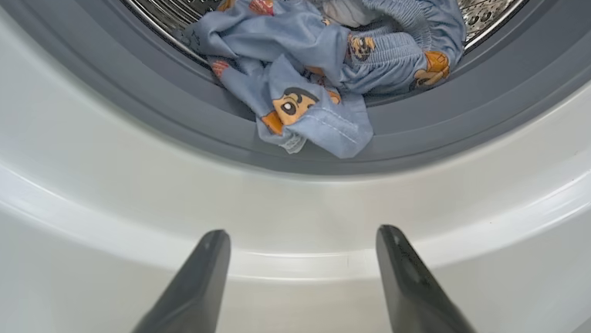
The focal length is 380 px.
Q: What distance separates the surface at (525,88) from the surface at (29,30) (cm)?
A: about 22.1 cm
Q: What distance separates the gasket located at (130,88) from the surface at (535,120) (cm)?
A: about 20.7 cm
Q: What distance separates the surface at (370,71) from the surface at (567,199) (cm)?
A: about 14.6 cm
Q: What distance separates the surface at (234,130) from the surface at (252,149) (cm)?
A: about 1.3 cm
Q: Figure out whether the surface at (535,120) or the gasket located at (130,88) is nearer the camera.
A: the gasket located at (130,88)
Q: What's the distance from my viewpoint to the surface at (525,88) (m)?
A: about 0.185 m
